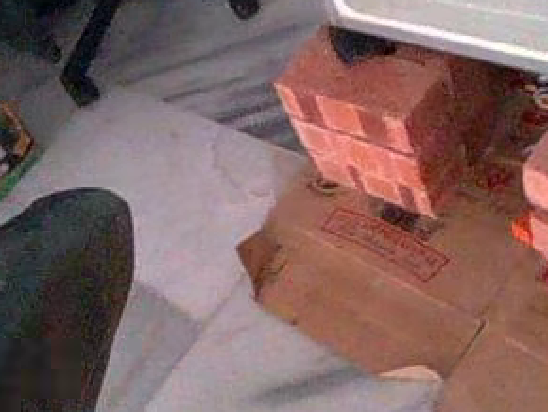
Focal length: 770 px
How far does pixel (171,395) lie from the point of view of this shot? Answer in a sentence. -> I'd say 97.5 centimeters.
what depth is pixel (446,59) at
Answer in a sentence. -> That's 86.8 centimeters.
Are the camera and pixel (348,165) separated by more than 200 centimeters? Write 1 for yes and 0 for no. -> 0
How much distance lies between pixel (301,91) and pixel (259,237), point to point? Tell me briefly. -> Approximately 22.2 centimeters.
